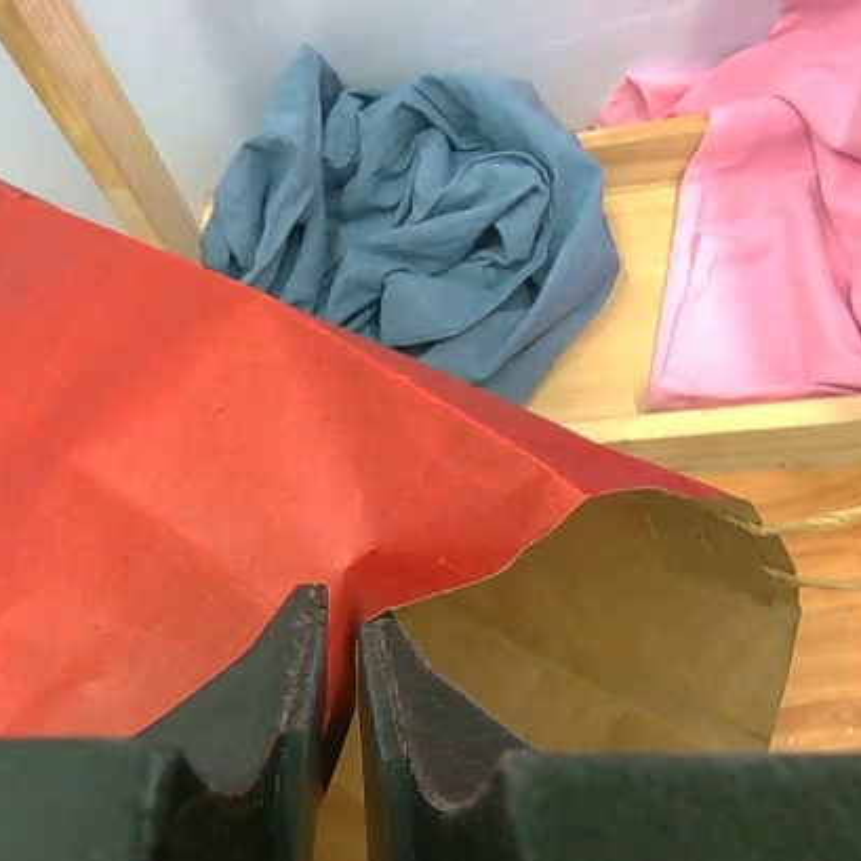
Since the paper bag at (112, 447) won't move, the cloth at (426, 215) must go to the left in the image to meet it.
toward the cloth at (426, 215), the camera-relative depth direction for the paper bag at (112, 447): farther
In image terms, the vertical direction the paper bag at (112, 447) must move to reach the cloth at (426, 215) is up.
